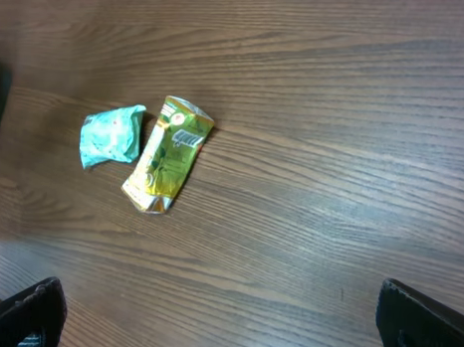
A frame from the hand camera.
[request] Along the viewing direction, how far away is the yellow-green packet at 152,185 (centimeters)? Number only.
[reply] 36.6
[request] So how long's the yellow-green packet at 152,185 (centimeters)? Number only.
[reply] 13.5
